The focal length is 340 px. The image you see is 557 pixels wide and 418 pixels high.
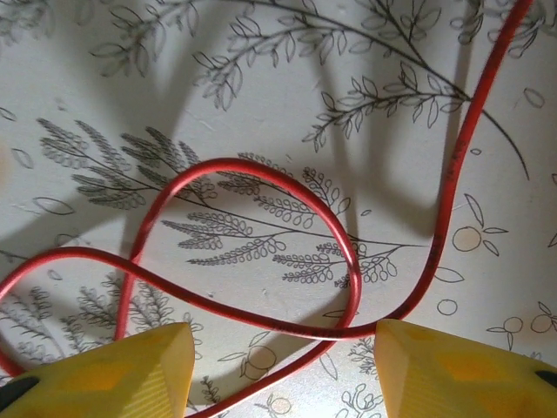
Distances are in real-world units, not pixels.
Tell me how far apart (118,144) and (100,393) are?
0.061 metres

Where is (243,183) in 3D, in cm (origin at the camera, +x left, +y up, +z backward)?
(1.1, 0.7, -9.5)

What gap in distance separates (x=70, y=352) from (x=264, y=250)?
72mm

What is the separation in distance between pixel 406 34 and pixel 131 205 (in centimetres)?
8.7

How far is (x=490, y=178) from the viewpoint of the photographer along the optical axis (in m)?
0.095

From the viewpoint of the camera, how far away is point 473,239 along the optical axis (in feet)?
0.326

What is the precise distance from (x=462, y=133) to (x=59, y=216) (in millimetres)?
115

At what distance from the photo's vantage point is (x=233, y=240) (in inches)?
3.90

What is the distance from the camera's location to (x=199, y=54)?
3.40 inches

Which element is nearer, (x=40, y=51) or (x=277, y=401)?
(x=40, y=51)

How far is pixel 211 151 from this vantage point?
93 millimetres

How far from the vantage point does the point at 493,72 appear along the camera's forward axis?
0.088 meters

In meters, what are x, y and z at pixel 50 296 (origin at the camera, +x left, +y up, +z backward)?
(0.071, -0.027, -0.103)

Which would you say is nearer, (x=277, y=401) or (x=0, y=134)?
(x=0, y=134)

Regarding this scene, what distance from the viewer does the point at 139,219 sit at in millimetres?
97

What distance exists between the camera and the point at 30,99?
0.089 meters
